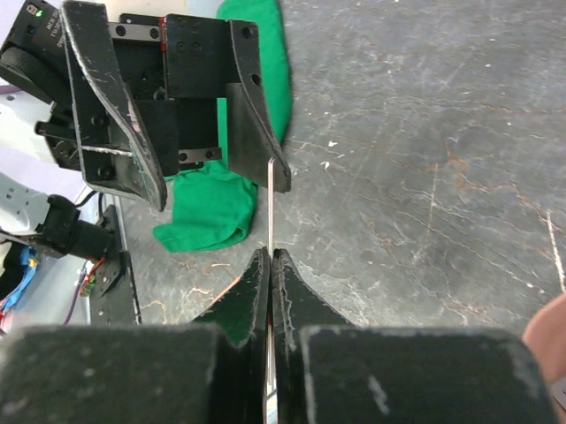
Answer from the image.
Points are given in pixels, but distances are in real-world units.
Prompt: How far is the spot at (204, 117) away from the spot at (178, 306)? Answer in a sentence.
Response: The Euclidean distance from the spot at (204, 117) to the spot at (178, 306) measures 29.0 centimetres.

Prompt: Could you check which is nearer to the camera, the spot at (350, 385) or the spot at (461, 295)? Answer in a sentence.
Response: The spot at (350, 385) and the spot at (461, 295) differ in depth, and the closer of them is the spot at (350, 385).

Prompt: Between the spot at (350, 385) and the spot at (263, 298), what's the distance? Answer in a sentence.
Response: As the crow flies, the spot at (350, 385) to the spot at (263, 298) is 6.5 centimetres.

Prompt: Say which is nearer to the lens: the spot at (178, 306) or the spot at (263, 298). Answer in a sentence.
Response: Comparing how far the spot at (178, 306) and the spot at (263, 298) are from the camera, the nearer is the spot at (263, 298).

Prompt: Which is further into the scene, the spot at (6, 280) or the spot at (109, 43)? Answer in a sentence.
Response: Of the spot at (6, 280) and the spot at (109, 43), the one farther from the camera is the spot at (6, 280).

